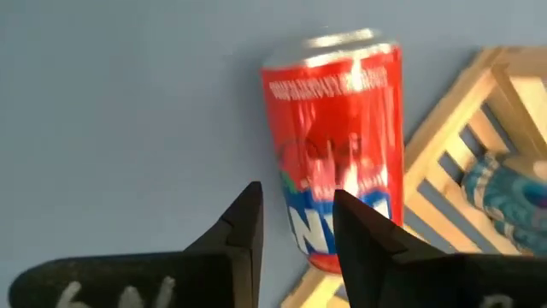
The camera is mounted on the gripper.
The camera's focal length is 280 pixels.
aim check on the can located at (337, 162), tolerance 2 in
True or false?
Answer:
true
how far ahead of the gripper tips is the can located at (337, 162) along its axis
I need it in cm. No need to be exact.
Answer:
~2 cm
